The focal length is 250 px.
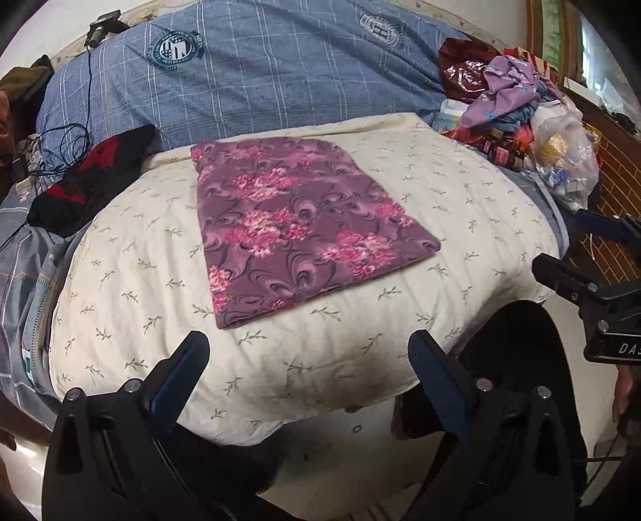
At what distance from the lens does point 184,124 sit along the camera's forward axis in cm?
49.0

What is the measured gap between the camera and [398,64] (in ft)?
1.673

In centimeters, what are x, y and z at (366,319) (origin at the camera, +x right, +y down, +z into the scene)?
(5.0, 5.1, 21.8)

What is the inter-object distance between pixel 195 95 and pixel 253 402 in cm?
65.5

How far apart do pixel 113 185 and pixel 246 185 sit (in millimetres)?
417

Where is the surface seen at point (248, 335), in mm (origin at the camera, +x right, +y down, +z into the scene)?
(-56, 63, 207)

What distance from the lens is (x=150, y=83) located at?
406mm

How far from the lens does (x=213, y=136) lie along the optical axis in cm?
52.7

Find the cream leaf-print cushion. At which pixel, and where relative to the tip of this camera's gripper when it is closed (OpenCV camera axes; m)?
(168, 281), offset (-0.159, -0.015, 0.110)

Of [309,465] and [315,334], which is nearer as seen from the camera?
[315,334]

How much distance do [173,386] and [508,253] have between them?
37.7 cm

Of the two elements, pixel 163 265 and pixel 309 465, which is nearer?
pixel 163 265

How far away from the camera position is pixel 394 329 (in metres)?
0.216

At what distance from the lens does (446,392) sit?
0.231 feet

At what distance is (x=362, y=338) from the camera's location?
0.213m

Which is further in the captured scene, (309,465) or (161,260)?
(309,465)

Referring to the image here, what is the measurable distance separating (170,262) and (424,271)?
0.280 metres

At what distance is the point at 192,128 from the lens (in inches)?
19.71
